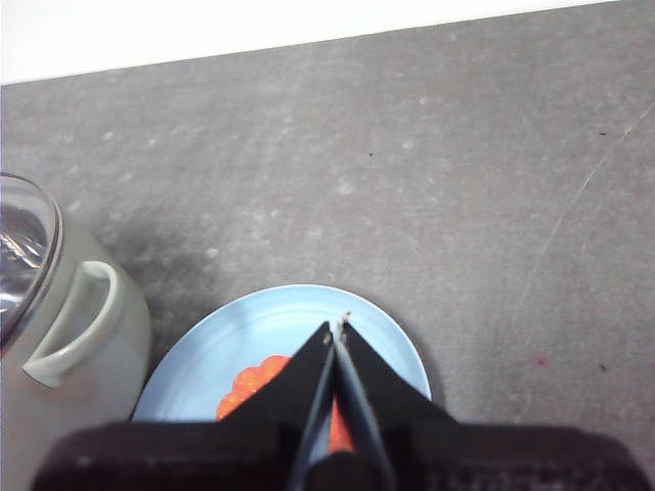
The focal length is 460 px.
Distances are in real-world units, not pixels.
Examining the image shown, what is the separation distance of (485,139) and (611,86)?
0.496 feet

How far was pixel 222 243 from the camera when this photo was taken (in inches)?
17.60

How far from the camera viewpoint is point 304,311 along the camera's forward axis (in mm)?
362

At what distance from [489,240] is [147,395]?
0.946 feet

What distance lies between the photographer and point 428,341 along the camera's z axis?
0.34m

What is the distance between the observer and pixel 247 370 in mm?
287

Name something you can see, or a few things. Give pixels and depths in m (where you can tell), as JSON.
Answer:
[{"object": "blue plate", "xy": [286, 323], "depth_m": 0.364}, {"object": "pumpkin", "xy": [251, 389]}]

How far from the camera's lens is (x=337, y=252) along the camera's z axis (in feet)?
1.35

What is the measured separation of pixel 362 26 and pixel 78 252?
55.1 cm

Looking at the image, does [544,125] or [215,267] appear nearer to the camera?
[215,267]

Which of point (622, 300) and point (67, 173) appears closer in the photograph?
point (622, 300)

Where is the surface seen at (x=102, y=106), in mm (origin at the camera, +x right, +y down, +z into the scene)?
(-348, -206, 694)

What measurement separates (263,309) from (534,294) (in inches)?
8.15

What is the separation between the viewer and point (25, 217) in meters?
0.34

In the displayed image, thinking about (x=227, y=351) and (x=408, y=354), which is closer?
(x=408, y=354)

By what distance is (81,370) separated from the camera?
261 millimetres

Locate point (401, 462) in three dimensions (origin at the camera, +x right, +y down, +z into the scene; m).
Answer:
(0.009, 0.030, 0.063)

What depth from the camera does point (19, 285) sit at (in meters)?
0.38
